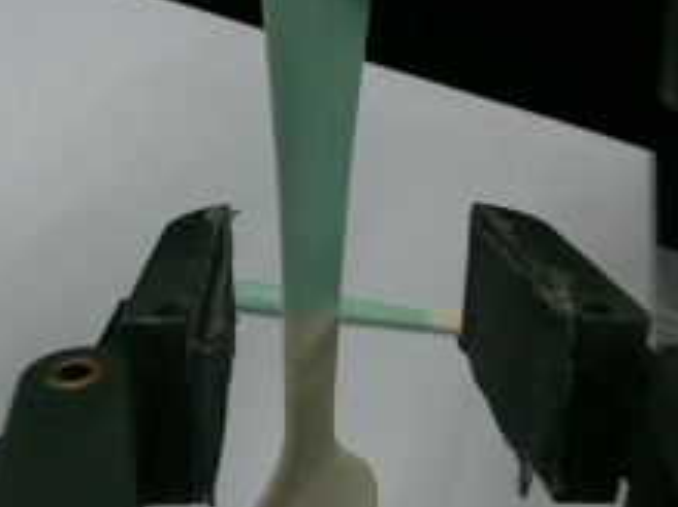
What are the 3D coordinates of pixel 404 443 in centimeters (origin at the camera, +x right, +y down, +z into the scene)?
(2.6, 7.8, 28.3)

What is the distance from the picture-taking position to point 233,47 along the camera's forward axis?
0.51 meters

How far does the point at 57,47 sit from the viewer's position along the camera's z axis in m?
0.46

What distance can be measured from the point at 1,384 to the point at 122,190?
0.13m

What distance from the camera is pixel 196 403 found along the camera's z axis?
74 mm

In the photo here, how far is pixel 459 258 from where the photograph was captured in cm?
37.3

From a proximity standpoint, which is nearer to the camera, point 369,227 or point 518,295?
point 518,295

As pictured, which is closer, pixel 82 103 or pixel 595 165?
pixel 82 103

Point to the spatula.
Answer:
(317, 224)

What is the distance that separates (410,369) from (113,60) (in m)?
0.31

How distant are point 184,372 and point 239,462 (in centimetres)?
20.0

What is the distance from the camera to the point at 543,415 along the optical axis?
8.2 cm

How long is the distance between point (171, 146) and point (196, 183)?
0.129 feet

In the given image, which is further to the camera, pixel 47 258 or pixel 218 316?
pixel 47 258

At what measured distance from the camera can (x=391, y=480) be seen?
0.880 feet

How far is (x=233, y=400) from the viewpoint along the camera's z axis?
27.8cm

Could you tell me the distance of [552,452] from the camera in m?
0.08

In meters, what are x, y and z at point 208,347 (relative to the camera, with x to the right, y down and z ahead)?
(-0.015, 0.011, 0.078)
